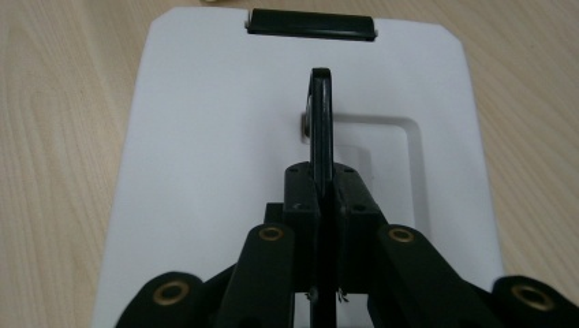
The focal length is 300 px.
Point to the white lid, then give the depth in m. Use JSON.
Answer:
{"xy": [205, 137], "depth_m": 0.145}

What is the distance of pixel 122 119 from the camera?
6.79 inches

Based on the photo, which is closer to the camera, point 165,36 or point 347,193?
point 347,193

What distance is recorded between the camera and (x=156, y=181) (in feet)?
0.45

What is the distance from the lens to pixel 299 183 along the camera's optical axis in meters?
0.09

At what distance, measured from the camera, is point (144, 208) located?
5.24 inches

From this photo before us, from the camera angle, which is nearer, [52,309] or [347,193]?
[347,193]

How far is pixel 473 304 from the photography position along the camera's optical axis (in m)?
0.05

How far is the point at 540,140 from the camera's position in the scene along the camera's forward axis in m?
0.19

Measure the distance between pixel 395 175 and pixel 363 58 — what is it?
67mm

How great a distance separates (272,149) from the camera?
0.13m

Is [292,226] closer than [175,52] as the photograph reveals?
Yes

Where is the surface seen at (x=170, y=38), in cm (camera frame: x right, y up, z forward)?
(-6.4, 6.7, 15.9)

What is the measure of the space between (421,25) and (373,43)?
33 mm

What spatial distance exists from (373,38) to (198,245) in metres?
0.14

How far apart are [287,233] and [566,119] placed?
226mm

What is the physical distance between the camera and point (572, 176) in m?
0.18

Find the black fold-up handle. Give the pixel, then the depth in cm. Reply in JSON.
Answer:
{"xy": [318, 116], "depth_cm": 10.3}

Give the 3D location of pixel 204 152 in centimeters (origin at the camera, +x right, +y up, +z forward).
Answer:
(-4.1, 0.5, 14.3)
